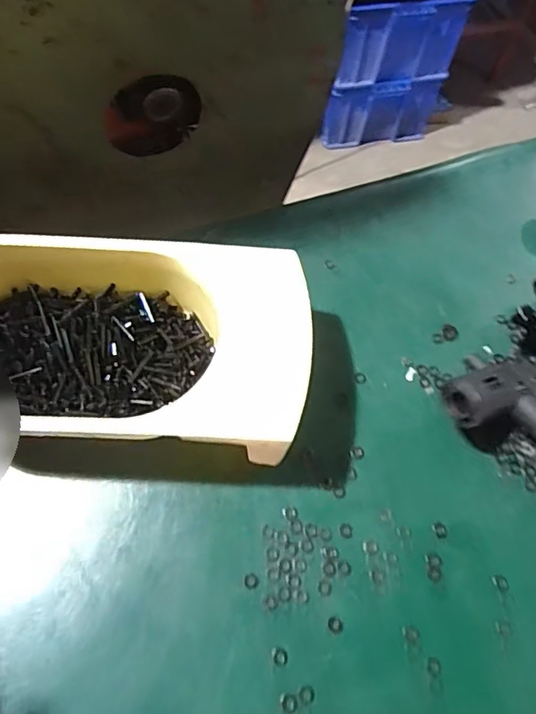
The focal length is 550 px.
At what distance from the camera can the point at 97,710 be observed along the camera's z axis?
14.92 inches

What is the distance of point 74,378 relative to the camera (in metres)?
0.43

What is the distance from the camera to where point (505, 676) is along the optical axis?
1.308 ft

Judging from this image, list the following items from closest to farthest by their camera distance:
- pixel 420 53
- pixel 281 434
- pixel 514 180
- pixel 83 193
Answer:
pixel 281 434 → pixel 83 193 → pixel 514 180 → pixel 420 53

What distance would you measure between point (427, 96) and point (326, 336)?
110.5cm

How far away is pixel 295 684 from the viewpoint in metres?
0.40

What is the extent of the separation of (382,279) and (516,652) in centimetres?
28.9

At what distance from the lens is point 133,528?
424 millimetres

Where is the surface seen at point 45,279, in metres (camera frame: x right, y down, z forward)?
(-0.177, -0.065, 0.433)

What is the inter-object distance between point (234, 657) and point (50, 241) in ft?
1.01

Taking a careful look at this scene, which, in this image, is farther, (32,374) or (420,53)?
(420,53)

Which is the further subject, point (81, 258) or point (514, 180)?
point (514, 180)

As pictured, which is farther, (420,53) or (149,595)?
(420,53)

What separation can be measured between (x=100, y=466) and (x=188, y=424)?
0.12 metres

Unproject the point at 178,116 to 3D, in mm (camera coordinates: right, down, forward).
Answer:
(-84, -226, 481)

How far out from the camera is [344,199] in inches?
20.79

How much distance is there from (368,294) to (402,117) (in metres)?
1.05

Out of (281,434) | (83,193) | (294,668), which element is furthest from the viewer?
(83,193)

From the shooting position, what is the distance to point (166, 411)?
14.22 inches

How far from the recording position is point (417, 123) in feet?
4.52

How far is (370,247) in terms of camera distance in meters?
0.51

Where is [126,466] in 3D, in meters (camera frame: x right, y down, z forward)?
(-0.107, 0.078, 0.436)

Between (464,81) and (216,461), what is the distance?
1.55m
